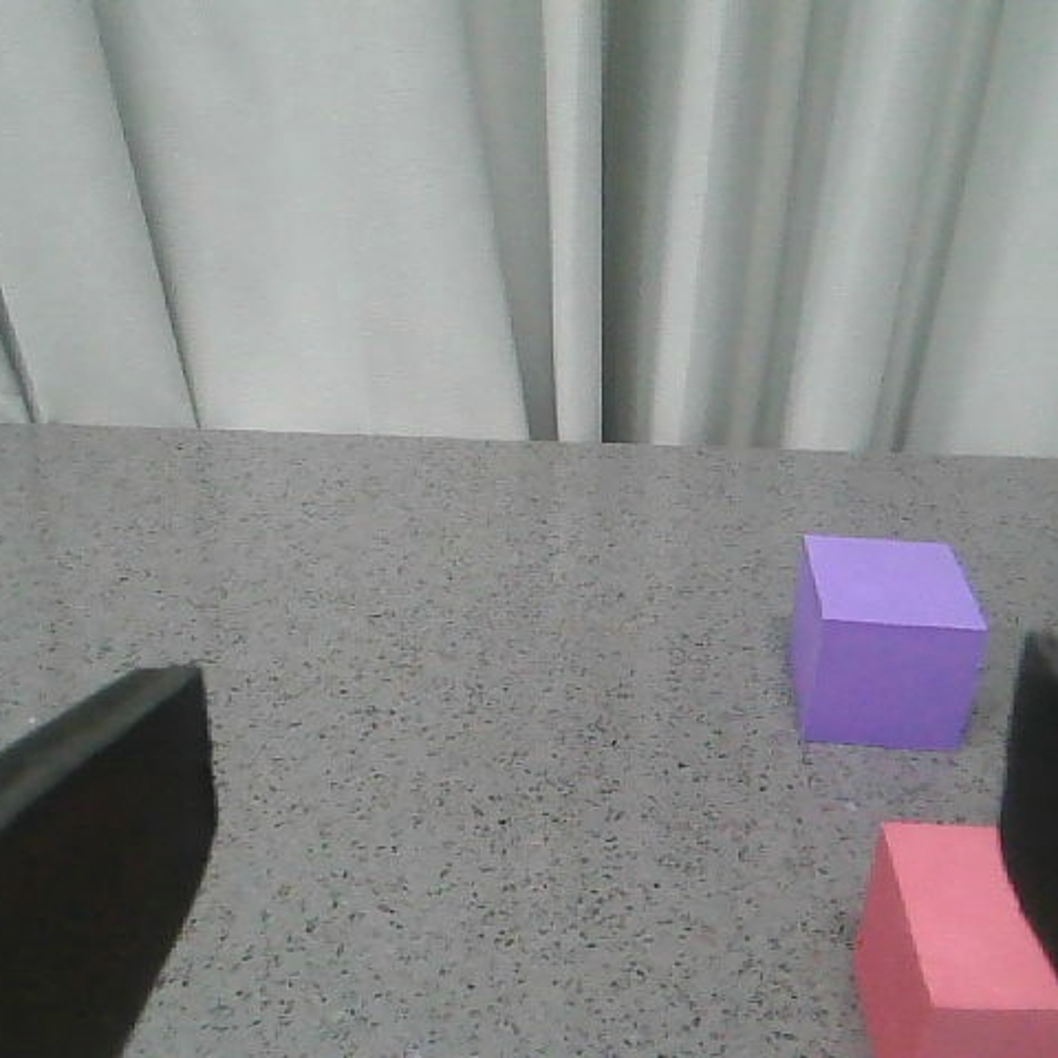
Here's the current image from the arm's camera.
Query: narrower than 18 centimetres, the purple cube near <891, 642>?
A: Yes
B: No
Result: A: Yes
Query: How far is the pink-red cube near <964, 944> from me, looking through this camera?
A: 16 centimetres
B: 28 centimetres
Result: B: 28 centimetres
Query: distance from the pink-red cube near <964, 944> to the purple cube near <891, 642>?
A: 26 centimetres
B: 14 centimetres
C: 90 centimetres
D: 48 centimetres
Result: B: 14 centimetres
